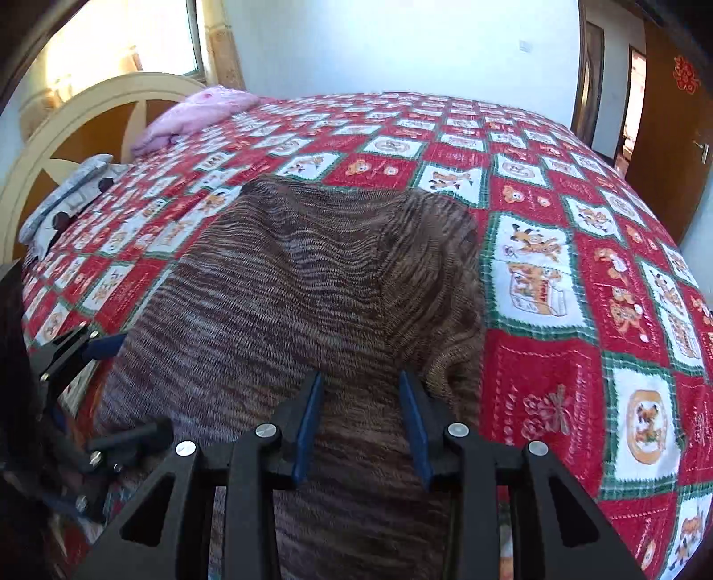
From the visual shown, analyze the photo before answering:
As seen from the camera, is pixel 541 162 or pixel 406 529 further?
pixel 541 162

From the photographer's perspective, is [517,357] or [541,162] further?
[541,162]

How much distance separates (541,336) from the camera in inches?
5.71

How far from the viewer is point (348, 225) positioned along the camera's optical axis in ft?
0.589

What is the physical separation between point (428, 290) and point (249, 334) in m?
0.098

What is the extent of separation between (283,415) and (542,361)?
143 millimetres

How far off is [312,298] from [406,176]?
222 millimetres

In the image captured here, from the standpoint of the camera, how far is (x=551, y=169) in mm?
319

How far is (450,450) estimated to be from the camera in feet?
0.228

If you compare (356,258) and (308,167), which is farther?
(308,167)

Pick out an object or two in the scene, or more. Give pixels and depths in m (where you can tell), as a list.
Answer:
- headboard (67,129)
- pink bedding (196,111): 0.820 m

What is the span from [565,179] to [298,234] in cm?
40.1

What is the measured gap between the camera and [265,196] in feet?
0.658

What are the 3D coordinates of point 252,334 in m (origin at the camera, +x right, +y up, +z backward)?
(-0.057, -0.015, -0.138)

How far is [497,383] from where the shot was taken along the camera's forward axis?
0.132 metres

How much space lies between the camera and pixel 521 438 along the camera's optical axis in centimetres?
10.9

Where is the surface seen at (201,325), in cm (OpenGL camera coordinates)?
(-9.2, -1.1, -14.0)

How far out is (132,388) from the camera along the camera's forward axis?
0.117 metres
